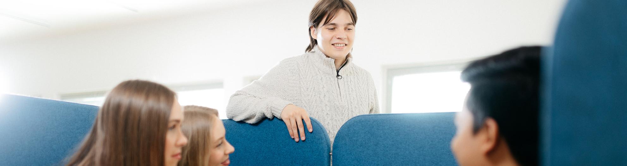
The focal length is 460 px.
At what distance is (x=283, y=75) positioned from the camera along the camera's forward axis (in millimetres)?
1430

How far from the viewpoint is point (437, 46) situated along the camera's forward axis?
403 centimetres

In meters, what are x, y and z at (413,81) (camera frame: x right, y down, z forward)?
(0.92, -0.01, 4.29)

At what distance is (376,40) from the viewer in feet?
14.3

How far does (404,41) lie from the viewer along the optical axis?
4191mm

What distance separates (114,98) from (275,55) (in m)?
3.86

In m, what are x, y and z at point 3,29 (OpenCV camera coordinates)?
(-4.34, -0.76, 6.48)

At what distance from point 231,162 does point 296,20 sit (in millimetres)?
3516

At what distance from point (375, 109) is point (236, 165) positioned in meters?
0.53

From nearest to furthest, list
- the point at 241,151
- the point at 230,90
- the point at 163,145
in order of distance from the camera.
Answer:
the point at 163,145 → the point at 241,151 → the point at 230,90

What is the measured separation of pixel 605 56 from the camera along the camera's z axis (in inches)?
15.9

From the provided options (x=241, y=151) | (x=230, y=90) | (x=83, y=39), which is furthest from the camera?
(x=83, y=39)

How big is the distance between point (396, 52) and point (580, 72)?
153 inches

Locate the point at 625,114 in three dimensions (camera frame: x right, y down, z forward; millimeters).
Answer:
(276, 28, 409)

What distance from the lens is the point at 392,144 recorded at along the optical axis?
3.79ft

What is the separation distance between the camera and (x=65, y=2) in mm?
5238

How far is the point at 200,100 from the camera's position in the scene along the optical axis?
18.4 ft

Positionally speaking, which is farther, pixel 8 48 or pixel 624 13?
pixel 8 48

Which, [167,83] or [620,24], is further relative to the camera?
[167,83]

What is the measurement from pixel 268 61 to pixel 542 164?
4560 millimetres

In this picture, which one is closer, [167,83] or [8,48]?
[167,83]

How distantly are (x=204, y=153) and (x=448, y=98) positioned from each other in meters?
3.02

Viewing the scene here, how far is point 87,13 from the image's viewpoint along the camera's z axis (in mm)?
5625
